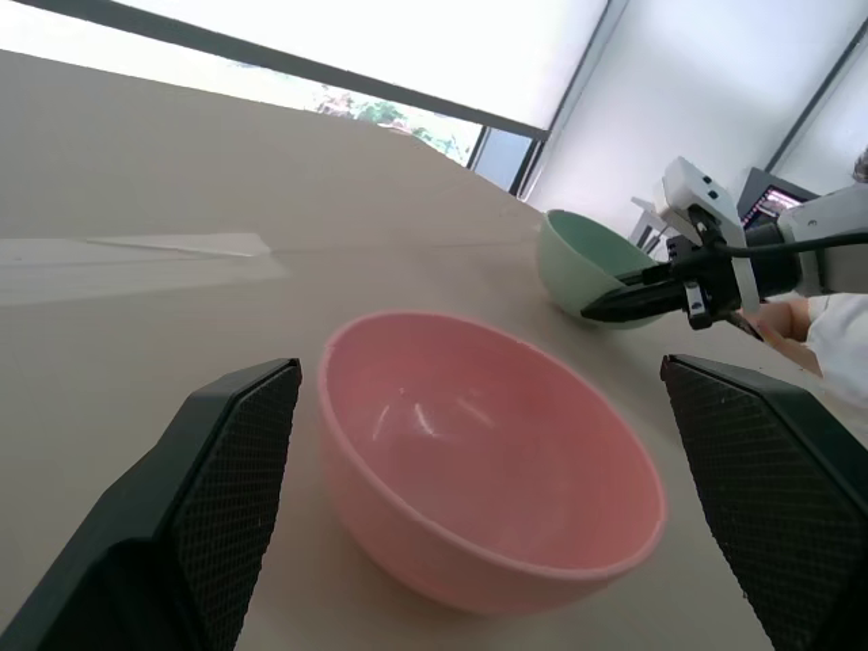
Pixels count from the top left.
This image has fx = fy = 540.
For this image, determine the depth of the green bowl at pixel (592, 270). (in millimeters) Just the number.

420

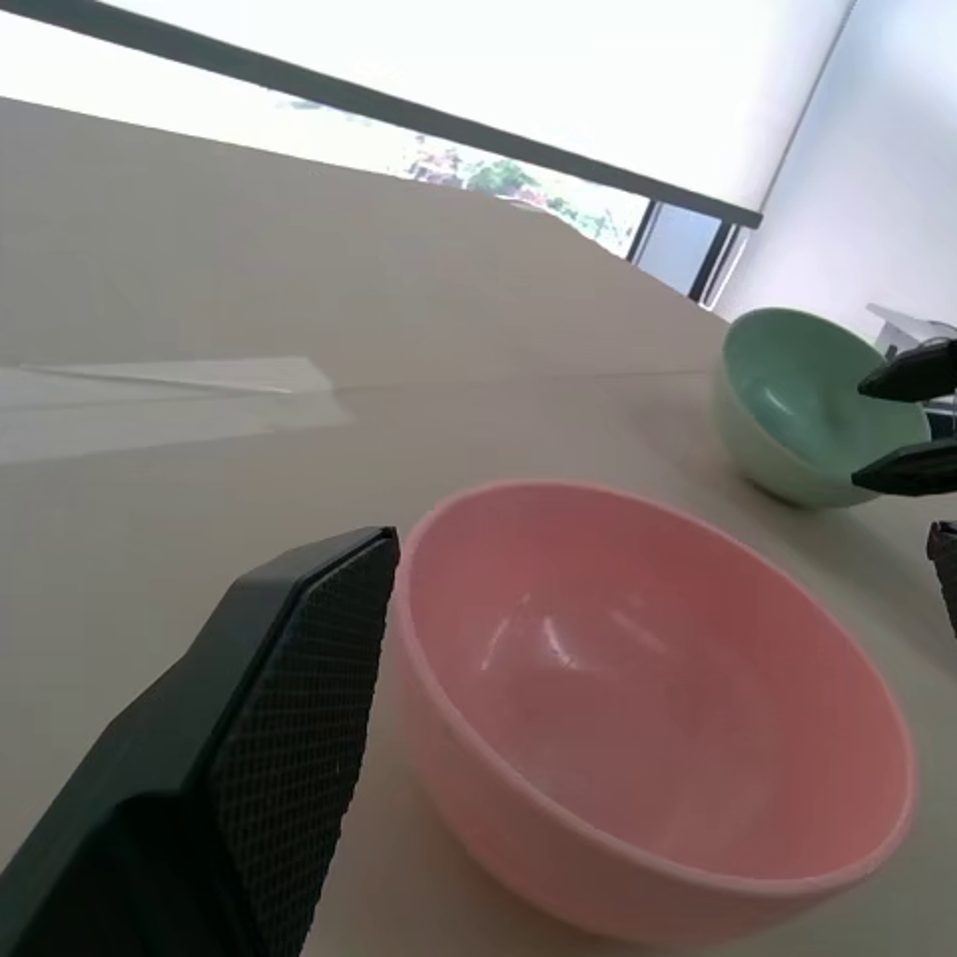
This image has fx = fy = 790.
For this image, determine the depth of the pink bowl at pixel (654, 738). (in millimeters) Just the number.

244

